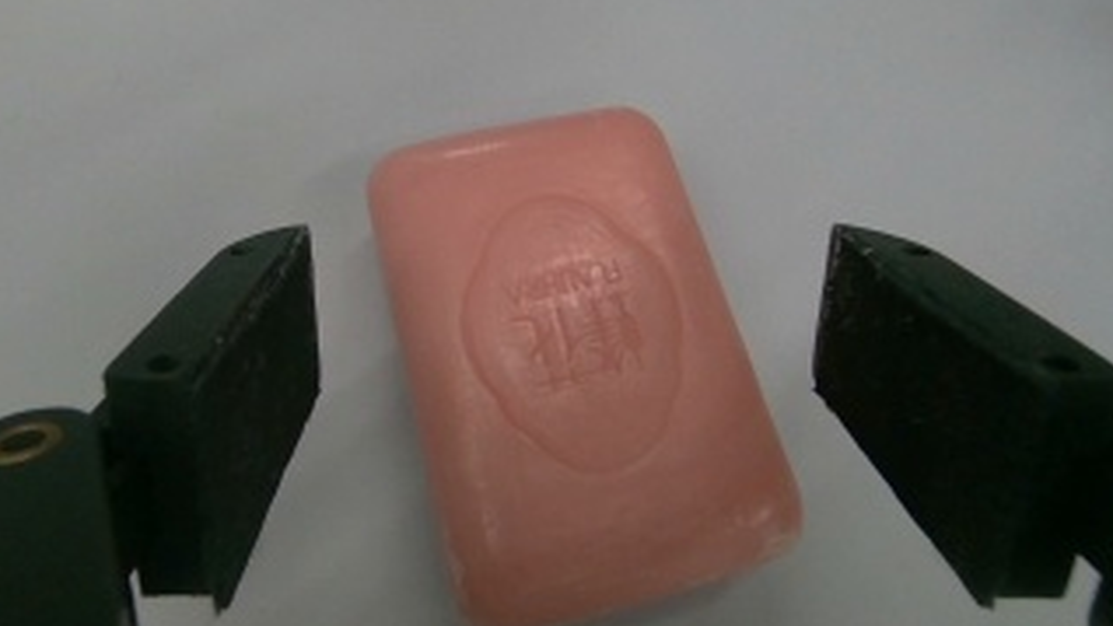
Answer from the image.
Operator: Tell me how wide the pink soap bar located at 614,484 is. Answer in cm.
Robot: approx. 5.0 cm
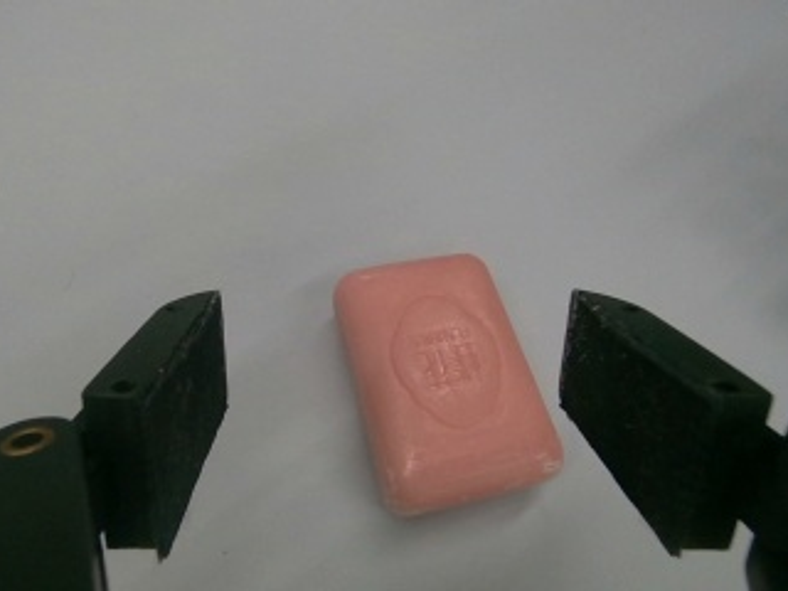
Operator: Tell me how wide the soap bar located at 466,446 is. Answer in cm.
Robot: approx. 5.1 cm
